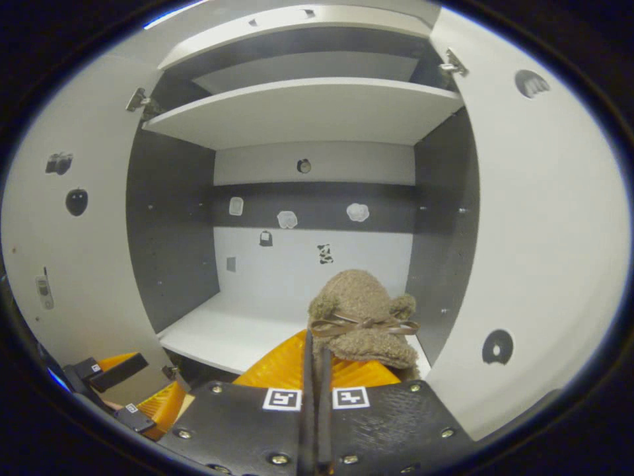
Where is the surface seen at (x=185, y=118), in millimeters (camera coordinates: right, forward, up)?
(-220, 249, 232)

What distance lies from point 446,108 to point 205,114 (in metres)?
0.374

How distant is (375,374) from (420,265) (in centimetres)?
34.9

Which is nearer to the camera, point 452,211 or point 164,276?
point 452,211

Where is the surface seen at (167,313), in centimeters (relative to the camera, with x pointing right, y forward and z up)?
(-30.4, 32.3, -17.0)

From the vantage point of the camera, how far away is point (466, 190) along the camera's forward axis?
0.204 meters

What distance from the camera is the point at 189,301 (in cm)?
40.2

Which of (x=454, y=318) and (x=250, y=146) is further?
(x=250, y=146)

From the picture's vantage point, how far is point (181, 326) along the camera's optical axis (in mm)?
337

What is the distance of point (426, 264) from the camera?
34.6cm

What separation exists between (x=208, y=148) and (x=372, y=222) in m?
0.457

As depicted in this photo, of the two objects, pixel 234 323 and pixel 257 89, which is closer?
pixel 257 89

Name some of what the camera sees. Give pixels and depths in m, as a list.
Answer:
- thin brown bow (365, 322): 0.118 m

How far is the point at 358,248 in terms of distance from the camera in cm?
47.3

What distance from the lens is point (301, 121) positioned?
1.079 feet

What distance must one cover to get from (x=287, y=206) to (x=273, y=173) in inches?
3.83

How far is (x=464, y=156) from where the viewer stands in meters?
0.196

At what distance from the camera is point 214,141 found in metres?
0.399
